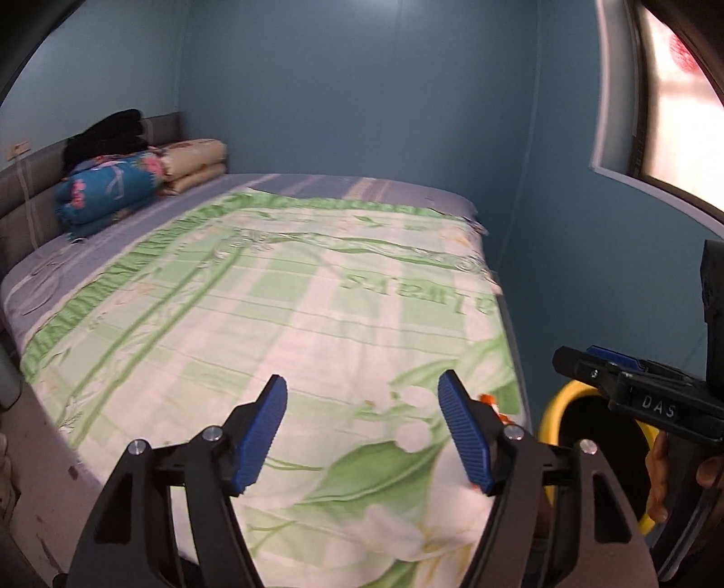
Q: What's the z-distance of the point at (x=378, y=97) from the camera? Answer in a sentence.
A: Relative to the camera, the point at (x=378, y=97) sits at a depth of 132 cm.
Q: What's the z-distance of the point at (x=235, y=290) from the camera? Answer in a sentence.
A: Relative to the camera, the point at (x=235, y=290) sits at a depth of 56 cm.
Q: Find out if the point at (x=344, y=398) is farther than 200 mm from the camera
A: Yes.
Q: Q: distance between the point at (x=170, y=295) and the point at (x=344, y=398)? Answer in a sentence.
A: The 3D distance between the point at (x=170, y=295) and the point at (x=344, y=398) comes to 47 cm.
